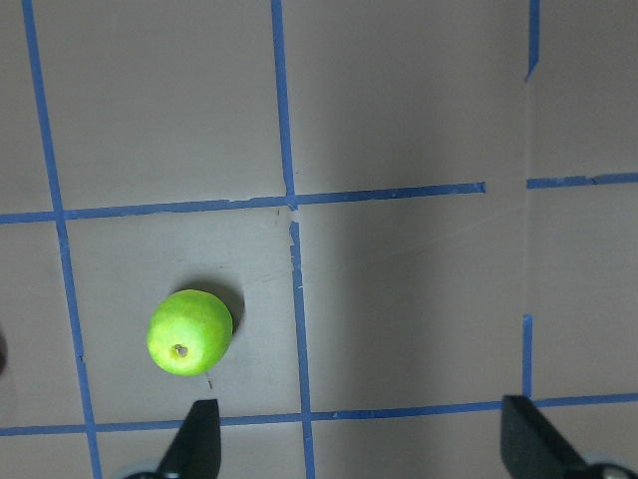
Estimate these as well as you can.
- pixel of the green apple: <189, 332>
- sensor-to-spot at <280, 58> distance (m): 0.445
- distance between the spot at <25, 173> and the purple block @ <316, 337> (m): not in view
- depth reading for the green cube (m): not in the image
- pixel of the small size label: no small size label in this image
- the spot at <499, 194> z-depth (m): 0.465
